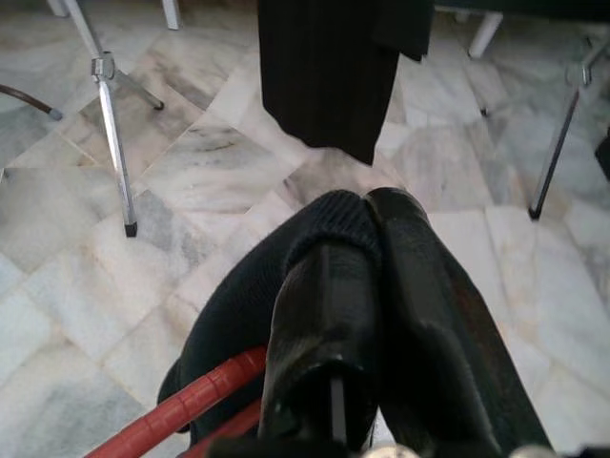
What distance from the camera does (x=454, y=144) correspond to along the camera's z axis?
3.774 feet

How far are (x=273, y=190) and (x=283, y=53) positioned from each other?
33.0cm

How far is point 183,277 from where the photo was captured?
86.2 centimetres

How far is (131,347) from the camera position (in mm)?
779

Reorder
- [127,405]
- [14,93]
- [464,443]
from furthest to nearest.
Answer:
[14,93]
[127,405]
[464,443]

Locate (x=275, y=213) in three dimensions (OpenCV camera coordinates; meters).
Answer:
(-0.071, -0.026, 0.967)

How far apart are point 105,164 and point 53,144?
159 millimetres

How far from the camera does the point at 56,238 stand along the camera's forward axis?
88.6 cm

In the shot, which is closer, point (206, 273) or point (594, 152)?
point (206, 273)

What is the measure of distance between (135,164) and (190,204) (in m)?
0.197

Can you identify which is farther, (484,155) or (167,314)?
(484,155)

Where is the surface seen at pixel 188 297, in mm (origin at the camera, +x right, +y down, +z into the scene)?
(-254, 161, 841)

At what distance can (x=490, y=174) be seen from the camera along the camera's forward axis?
3.618ft

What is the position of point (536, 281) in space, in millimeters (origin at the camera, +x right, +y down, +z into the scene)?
(570, 144, 939)

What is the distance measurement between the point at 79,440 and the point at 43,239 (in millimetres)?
448

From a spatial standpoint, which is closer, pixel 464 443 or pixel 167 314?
pixel 464 443

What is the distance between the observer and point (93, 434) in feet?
2.293

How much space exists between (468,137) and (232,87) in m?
0.743

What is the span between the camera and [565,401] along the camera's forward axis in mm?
815

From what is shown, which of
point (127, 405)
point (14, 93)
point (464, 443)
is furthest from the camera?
point (14, 93)

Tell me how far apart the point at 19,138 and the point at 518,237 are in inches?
53.01

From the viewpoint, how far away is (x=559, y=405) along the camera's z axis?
2.658 ft

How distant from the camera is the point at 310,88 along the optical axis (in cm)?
86.0
